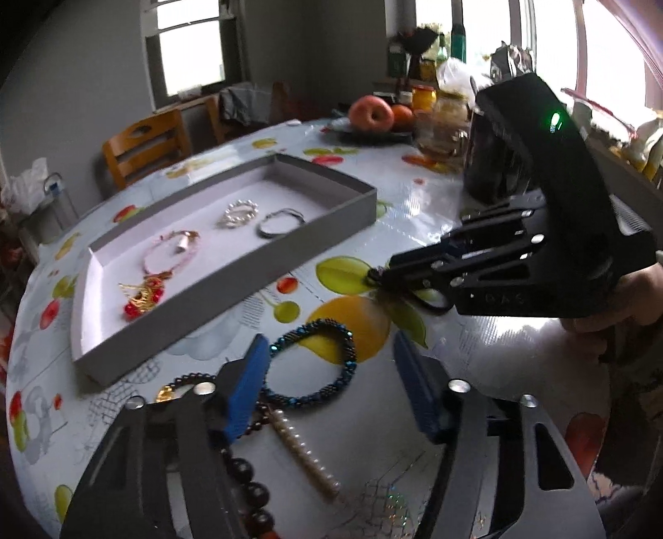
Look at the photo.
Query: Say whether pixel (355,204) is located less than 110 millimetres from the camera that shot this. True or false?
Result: false
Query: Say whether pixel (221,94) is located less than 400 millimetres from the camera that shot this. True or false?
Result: false
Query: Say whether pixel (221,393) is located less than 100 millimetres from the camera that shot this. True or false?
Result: true
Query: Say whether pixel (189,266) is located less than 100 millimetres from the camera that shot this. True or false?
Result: false
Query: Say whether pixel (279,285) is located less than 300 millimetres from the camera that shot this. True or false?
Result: true
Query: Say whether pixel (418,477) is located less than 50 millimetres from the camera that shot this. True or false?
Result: false
